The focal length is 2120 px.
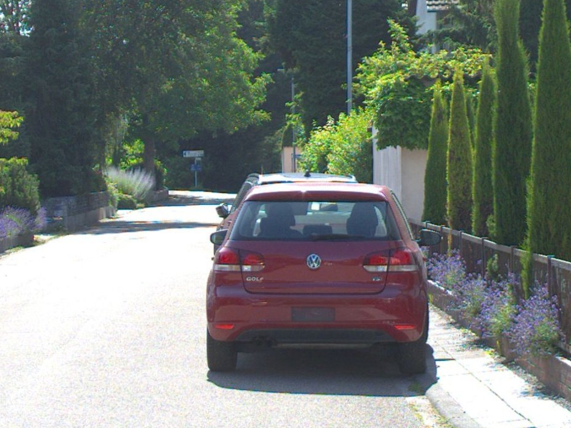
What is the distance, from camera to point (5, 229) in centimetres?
3794

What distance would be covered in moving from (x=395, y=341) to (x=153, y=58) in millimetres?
51914

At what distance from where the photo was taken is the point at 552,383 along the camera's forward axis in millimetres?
15327

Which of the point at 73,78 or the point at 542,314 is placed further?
the point at 73,78

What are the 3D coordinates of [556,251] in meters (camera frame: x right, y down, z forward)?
(2.05, 0.28, 16.03)

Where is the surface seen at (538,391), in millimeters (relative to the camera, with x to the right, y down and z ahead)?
(1798, 1251, 15078)

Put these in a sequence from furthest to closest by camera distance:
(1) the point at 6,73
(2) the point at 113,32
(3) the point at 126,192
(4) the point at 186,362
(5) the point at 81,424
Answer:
1. (3) the point at 126,192
2. (2) the point at 113,32
3. (1) the point at 6,73
4. (4) the point at 186,362
5. (5) the point at 81,424

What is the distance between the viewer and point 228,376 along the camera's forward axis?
1641cm

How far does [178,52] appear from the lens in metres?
67.7

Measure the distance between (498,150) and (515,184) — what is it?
2160mm

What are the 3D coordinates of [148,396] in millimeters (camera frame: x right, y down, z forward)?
(-960, 1275, 14832)

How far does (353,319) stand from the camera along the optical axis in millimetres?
15830

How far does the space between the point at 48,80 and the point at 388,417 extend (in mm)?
48733

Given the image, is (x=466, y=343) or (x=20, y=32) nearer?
(x=466, y=343)

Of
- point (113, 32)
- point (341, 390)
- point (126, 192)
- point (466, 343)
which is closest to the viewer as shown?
point (341, 390)

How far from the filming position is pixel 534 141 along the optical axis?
18.0 meters

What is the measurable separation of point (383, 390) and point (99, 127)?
154 ft

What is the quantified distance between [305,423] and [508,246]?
5.37 meters

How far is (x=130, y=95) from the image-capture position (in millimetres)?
67495

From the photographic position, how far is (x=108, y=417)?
44.4 feet

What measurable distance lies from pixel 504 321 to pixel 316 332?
1.81 m

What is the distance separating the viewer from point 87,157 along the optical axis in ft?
204

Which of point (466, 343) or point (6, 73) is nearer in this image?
point (466, 343)
